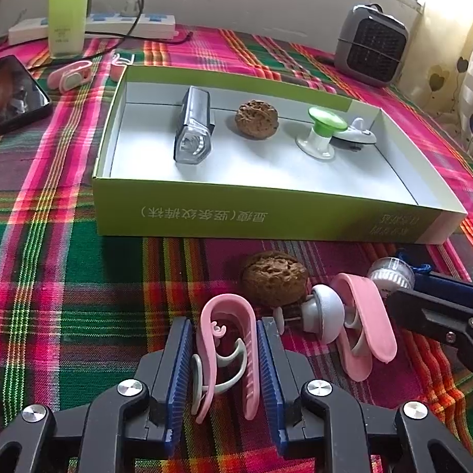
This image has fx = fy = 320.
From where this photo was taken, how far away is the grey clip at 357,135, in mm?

About 241mm.

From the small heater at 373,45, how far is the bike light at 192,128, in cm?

About 43.0cm.

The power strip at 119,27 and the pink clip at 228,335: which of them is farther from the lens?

The power strip.

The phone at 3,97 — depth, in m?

About 0.203m.

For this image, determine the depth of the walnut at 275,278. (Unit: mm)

About 129mm.

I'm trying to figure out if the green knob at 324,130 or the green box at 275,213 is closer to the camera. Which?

The green box.

